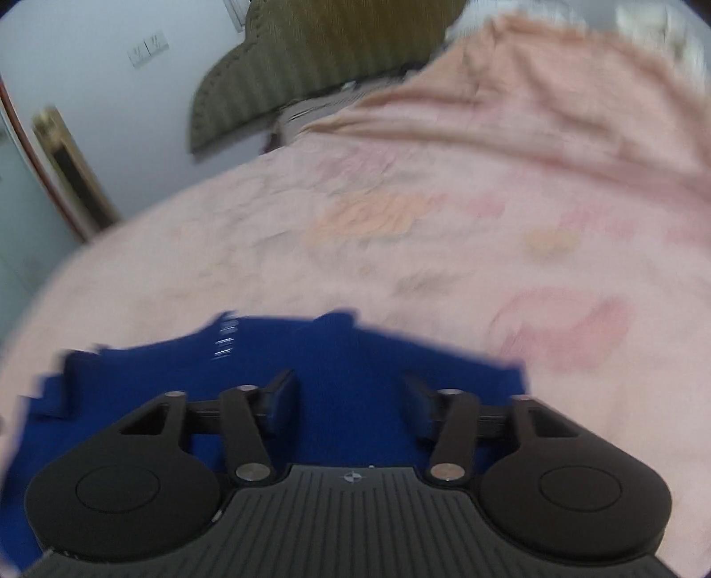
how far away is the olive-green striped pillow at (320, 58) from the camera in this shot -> 1.032 meters
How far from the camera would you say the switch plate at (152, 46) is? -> 0.838 meters
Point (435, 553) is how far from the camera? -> 0.037 meters
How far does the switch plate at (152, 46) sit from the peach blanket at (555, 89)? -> 1.384 meters
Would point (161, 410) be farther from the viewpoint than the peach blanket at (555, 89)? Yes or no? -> No
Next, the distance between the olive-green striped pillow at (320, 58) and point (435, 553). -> 1.394 meters
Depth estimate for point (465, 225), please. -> 0.215 meters
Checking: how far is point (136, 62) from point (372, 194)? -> 1.345 meters
